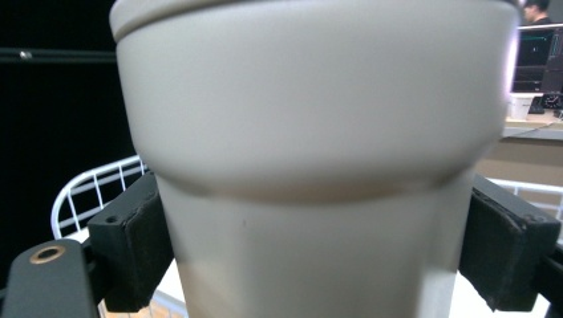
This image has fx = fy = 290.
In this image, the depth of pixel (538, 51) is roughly 150 cm.
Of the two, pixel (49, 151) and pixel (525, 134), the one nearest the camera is pixel (49, 151).
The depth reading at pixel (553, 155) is 122 cm.
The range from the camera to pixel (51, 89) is 92 cm.
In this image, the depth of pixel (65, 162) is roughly 99 cm.
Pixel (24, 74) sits 86 cm from the camera.
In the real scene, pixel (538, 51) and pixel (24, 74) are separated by 223 cm, point to point.
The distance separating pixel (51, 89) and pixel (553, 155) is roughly 193 cm.
